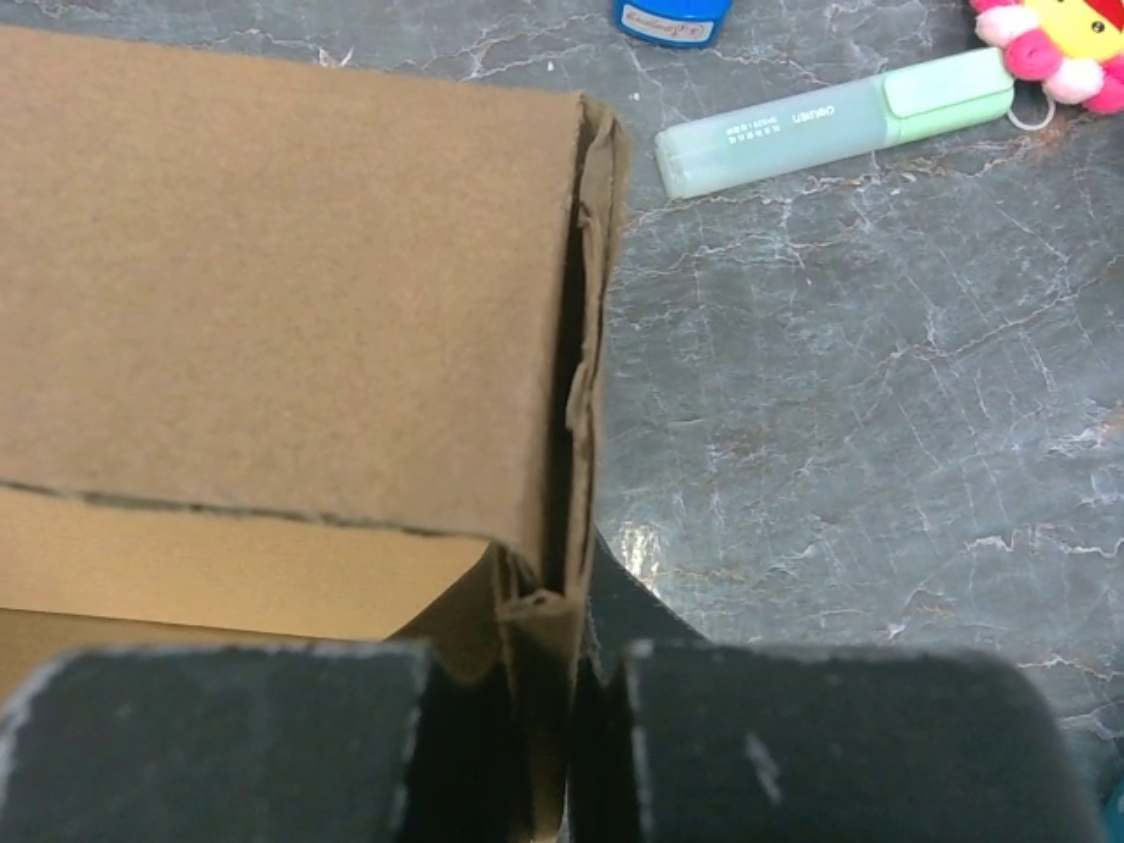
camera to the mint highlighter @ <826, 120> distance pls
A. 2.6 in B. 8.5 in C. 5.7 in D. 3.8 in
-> B.
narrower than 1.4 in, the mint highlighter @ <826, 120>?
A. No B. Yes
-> B.
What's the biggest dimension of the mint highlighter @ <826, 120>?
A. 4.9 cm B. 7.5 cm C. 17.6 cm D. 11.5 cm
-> D.
